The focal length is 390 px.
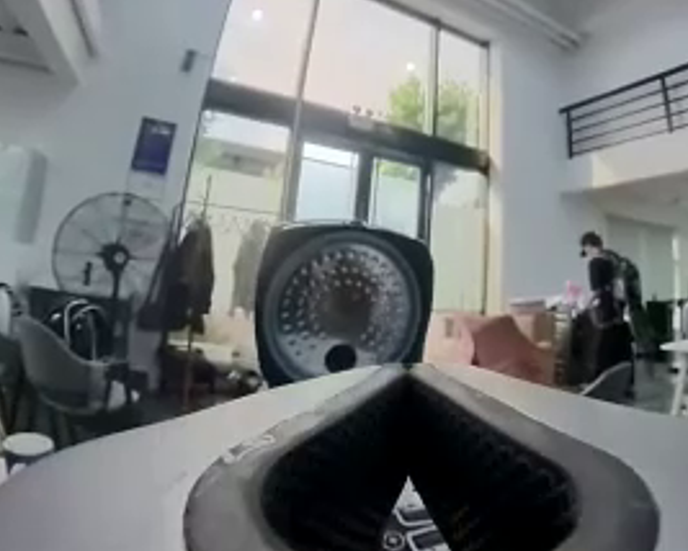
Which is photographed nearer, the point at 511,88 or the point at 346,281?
the point at 346,281

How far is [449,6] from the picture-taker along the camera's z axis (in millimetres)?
4041

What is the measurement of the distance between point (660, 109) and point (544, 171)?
5.604 feet

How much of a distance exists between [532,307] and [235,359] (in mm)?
2537

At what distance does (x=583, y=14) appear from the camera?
13.941 ft

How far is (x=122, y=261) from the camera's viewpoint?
235.4cm

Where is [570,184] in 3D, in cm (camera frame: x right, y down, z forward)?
(306.2, -113.7, 465.3)

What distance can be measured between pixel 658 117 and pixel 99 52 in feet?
19.405

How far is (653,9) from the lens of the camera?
3292 millimetres

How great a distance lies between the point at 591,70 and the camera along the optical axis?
169.44 inches

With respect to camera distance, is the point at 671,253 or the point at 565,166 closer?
the point at 565,166

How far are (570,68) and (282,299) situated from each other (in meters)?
6.143

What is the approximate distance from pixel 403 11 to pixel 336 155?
222.2 centimetres

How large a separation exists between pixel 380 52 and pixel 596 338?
13.114 feet

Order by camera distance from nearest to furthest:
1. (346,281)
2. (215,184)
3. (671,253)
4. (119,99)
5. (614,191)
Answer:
(346,281) → (119,99) → (215,184) → (614,191) → (671,253)

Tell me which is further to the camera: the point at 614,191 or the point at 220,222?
the point at 614,191

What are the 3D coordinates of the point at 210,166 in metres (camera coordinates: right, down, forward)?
(-1.220, -0.937, 3.375)

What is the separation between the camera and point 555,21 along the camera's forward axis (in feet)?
13.613

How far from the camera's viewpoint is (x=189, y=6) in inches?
116.12

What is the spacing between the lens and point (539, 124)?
4646 millimetres

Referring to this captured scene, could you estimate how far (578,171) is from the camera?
4.521 m

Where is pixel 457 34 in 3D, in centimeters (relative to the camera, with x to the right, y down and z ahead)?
(150.7, -324.6, 448.4)

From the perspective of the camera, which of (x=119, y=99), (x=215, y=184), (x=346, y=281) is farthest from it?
(x=215, y=184)
